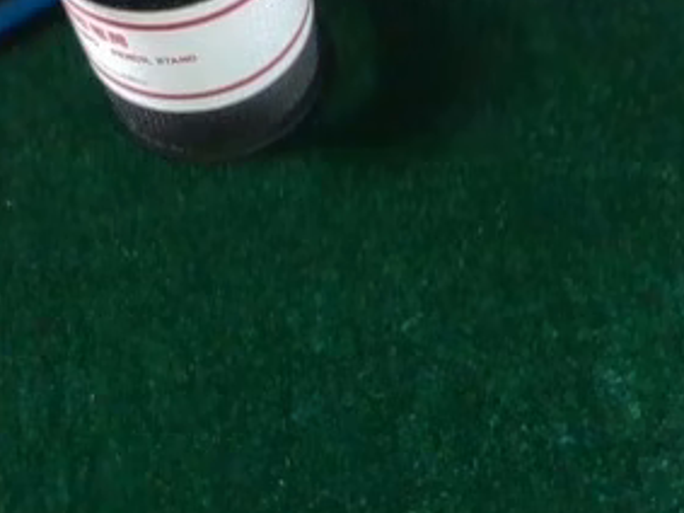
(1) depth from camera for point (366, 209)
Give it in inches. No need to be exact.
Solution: 20 in
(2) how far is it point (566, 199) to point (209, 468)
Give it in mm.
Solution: 150 mm
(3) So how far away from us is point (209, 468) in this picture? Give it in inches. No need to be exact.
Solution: 18 in
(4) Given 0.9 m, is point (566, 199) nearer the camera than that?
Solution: yes
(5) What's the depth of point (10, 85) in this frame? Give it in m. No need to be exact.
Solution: 0.55 m
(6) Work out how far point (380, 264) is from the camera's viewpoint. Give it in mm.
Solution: 494 mm
